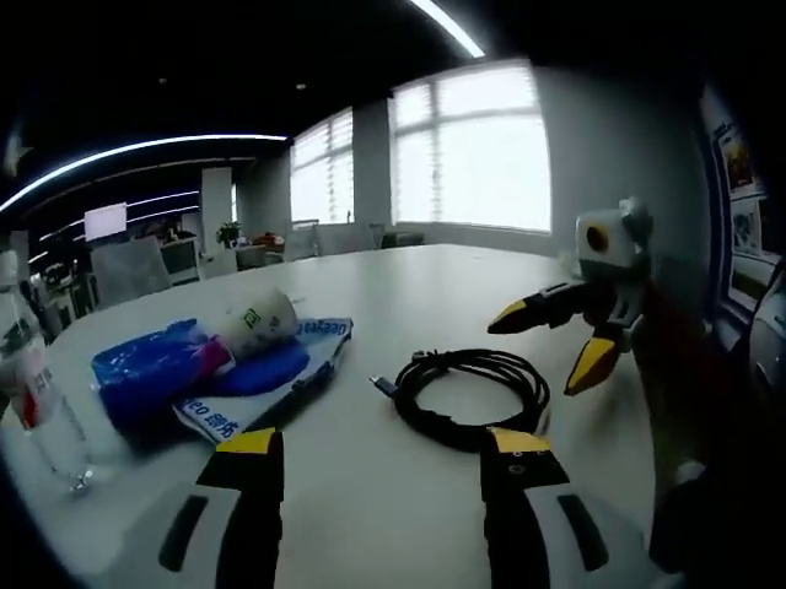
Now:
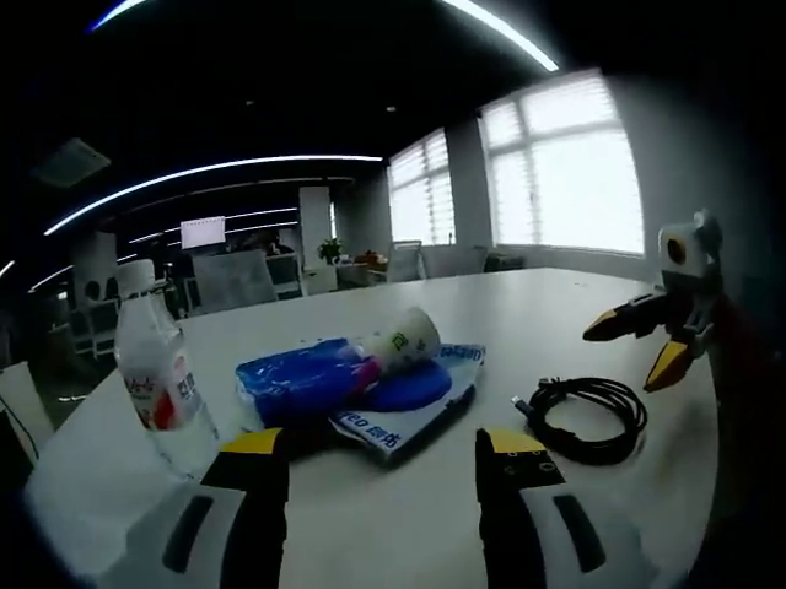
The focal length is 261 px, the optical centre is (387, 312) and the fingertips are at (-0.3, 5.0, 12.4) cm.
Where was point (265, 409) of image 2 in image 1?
[110, 399]
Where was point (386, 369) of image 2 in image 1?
[240, 350]
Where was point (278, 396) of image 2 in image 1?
[118, 384]
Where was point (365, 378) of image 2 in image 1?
[209, 360]
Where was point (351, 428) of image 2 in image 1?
[192, 417]
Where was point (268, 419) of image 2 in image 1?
[112, 409]
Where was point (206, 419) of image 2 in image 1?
[69, 413]
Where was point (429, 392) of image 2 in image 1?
[281, 372]
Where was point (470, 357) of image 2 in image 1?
[335, 332]
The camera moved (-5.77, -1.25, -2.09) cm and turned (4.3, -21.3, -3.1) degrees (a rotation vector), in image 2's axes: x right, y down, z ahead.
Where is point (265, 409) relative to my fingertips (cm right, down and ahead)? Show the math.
Same point in image 1: (110, 399)
Lens distortion: too large to triangulate
Estimated depth ≈ 17.0 cm
Right of the camera ≈ -9.1 cm
Down from the camera ≈ 7.3 cm
From the fingertips = (right, down, depth) − fingertips = (-9.1, 7.3, 17.0) − (-0.3, 5.0, 12.4) = (-8.8, 2.3, 4.6) cm
Between the fingers? no
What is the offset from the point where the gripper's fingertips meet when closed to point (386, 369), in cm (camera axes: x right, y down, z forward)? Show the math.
Same point in image 1: (240, 350)
Lens distortion: too large to triangulate
Estimated depth ≈ 29.0 cm
Right of the camera ≈ -0.2 cm
Down from the camera ≈ 6.5 cm
From the fingertips = (right, down, depth) − fingertips = (-0.2, 6.5, 29.0) − (-0.3, 5.0, 12.4) = (0.1, 1.5, 16.6) cm
Between the fingers? no
